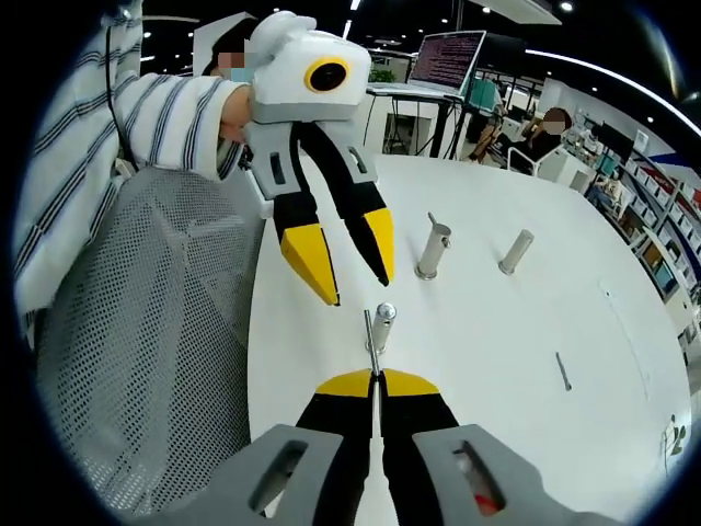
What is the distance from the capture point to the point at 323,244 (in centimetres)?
12.3

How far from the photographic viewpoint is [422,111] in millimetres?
1596

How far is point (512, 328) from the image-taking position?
0.21m

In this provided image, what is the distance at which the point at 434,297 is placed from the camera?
0.23 m

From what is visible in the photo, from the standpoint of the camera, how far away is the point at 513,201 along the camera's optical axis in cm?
42.5

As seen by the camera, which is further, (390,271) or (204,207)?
(204,207)

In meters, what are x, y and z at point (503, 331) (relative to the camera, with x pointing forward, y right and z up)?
(0.210, 0.147, -0.068)

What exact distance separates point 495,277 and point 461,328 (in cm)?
9.8

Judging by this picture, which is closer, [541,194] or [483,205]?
[483,205]

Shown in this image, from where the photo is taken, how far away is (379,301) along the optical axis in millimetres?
227

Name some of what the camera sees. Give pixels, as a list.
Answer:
- loose cotter pin (564, 370)
- thin cotter pin (377, 334)

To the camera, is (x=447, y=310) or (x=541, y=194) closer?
(x=447, y=310)

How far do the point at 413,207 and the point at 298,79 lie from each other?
27.9cm

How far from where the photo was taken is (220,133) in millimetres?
144

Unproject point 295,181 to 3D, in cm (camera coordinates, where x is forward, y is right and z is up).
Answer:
(12.4, -4.1, 5.0)

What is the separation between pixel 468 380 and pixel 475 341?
4.3cm

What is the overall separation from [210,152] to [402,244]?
23.6cm

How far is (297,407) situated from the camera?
15.1cm
